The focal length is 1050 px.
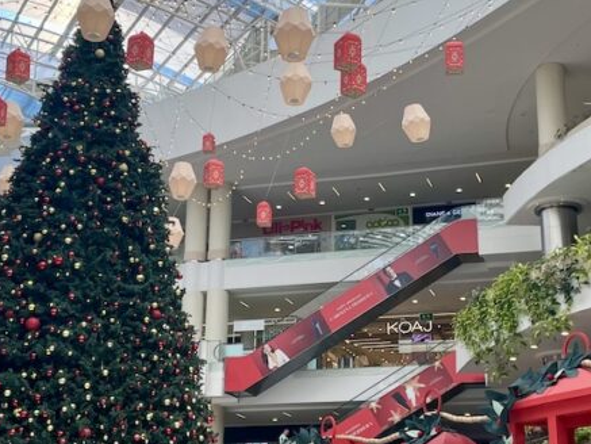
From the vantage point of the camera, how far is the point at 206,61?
12.7m

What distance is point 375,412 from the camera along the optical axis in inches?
925

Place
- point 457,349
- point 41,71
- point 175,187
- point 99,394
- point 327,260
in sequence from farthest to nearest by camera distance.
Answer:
point 41,71, point 327,260, point 457,349, point 175,187, point 99,394

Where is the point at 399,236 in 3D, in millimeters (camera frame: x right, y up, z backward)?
(2763, -381, -27858)

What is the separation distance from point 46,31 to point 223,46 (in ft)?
84.0

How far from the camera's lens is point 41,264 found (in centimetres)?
1034

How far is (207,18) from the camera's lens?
3436 cm

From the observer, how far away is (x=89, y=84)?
1141cm

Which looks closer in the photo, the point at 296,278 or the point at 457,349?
the point at 457,349

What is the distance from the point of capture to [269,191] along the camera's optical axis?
35295 mm

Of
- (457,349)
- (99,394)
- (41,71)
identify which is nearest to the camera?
(99,394)

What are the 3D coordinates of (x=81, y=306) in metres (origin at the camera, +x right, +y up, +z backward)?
(-2.10, -0.83, -10.28)

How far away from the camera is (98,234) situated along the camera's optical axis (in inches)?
421

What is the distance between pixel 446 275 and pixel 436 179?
5.58 meters

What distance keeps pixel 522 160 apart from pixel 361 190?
577 cm

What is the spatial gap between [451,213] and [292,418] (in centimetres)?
1068

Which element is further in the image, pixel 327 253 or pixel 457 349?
pixel 327 253

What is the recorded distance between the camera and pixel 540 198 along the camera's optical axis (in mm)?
23855

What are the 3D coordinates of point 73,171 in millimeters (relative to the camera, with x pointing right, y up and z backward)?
(-2280, 520, -10777)

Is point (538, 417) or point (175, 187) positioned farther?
point (175, 187)

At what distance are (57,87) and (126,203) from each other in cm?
155

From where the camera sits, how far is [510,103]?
27.3 metres

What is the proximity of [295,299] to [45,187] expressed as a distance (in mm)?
23560
